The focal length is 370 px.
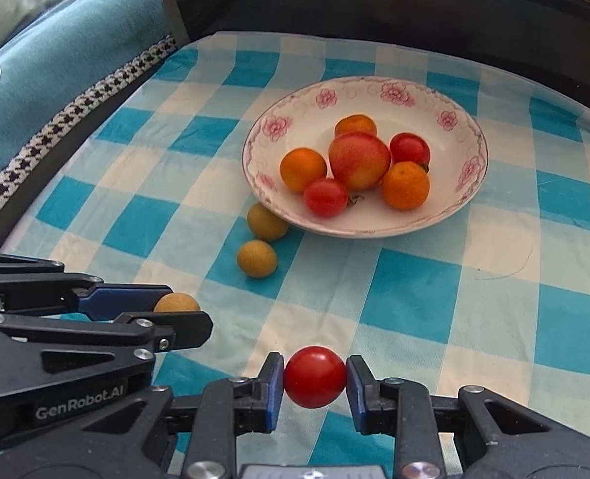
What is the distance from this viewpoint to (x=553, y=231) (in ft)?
0.725

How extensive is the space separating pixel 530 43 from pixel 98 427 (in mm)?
412

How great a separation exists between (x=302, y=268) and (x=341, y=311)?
0.137 feet

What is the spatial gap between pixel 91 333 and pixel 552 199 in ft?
1.014

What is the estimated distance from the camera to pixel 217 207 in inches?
11.44

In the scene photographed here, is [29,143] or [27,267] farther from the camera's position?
[29,143]

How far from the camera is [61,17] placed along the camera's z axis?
335mm

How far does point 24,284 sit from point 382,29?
374 millimetres

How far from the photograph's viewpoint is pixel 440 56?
1.039 ft

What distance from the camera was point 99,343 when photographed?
105mm

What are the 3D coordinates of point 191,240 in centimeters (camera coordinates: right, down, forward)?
(-8.0, 0.0, 27.5)

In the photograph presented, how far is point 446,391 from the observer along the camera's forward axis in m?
0.179

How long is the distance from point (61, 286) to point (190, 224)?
0.142 m

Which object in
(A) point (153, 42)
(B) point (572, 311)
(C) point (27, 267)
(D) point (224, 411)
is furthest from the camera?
(A) point (153, 42)

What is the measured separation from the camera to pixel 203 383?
0.208 meters

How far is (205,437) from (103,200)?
314mm

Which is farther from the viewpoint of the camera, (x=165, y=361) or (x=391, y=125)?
(x=391, y=125)

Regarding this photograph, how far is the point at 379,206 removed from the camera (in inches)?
9.94

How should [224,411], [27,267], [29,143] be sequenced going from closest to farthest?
[224,411] → [27,267] → [29,143]

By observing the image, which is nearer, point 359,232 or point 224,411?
point 224,411

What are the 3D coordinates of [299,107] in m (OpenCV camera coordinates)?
(0.003, -0.119, 0.313)

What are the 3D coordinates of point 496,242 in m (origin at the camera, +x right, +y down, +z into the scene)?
(0.140, 0.000, 0.227)

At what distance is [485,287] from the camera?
0.211 meters
